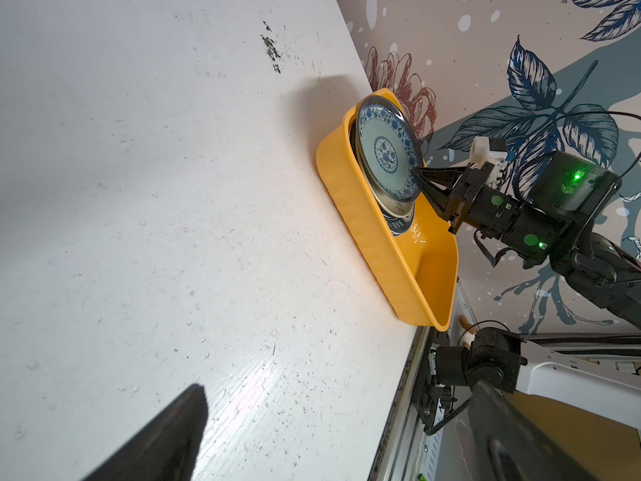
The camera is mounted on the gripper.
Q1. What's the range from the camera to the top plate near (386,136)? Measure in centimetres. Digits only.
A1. 43.2

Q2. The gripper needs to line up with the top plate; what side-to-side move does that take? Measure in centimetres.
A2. right: 8.3

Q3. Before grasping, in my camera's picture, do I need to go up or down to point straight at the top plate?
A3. up

